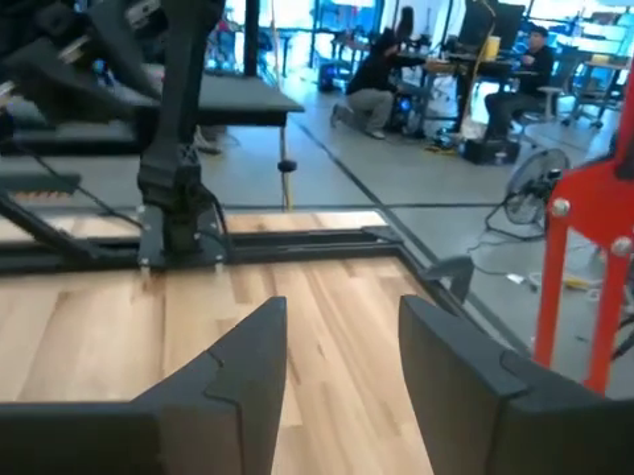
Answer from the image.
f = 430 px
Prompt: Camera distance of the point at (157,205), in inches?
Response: approximately 24.2 inches

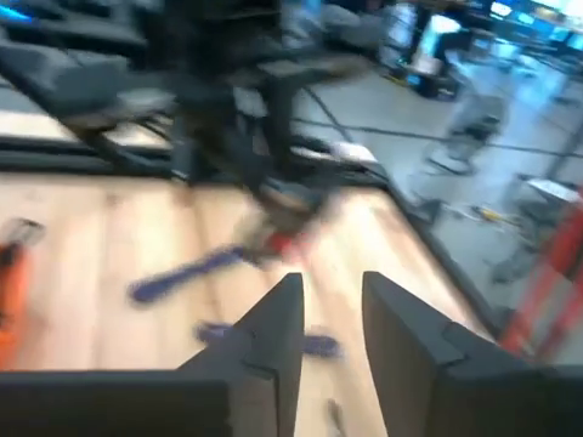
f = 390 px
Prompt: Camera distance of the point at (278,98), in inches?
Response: approximately 8.1 inches

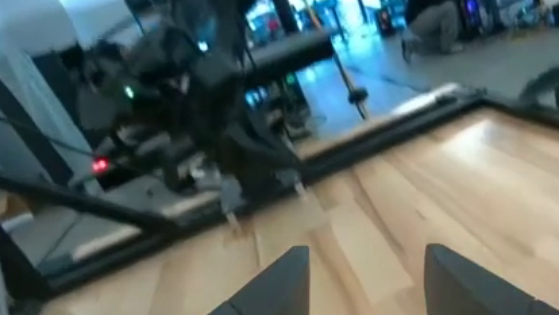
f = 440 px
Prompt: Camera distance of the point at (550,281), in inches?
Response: approximately 11.7 inches

